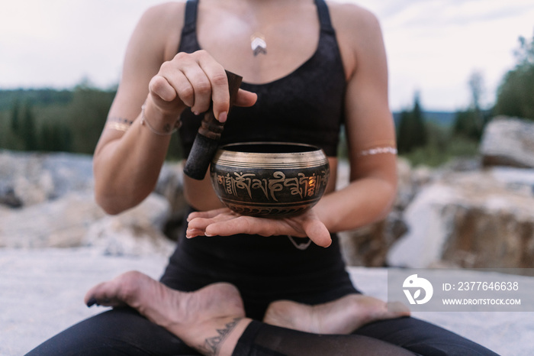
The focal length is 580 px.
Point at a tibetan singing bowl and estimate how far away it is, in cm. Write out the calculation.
Pixel: (269, 177)
Endpoints: (211, 177), (327, 179)
Size in pixels = sqrt((327 - 211)^2 + (179 - 177)^2) = 116 px
Real size ≈ 14.3 cm
Depth = focal length * real size / size in pixels = 580 * 14.3 / 116 = 71.5 cm
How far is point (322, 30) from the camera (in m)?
0.99
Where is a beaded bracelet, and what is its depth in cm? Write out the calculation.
Pixel: (155, 131)
Endpoints: (141, 117), (175, 131)
Size in pixels = sqrt((175 - 141)^2 + (131 - 117)^2) = 37 px
Real size ≈ 5.3 cm
Depth = focal length * real size / size in pixels = 580 * 5.3 / 37 = 83.1 cm
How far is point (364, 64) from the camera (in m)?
1.01
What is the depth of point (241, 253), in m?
0.96
